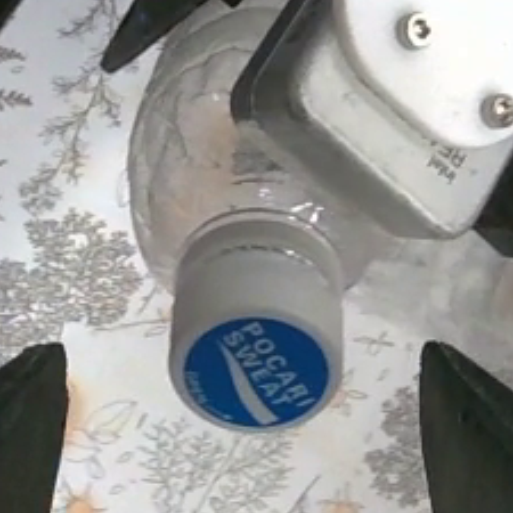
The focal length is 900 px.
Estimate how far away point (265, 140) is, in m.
0.150
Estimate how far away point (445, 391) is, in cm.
12.5
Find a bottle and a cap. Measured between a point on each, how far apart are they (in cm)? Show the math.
Bottle: pixel (256, 256), depth ≈ 16.0 cm
Cap: pixel (256, 352), depth ≈ 14.9 cm
Gap across the image ≈ 1.6 cm
Depth gap = 16.0 − 14.9 = 1.1 cm
Distance = √(gap across the image² + depth gap²) = √(1.6² + 1.1²) = 1.9 cm
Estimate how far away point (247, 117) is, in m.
0.150
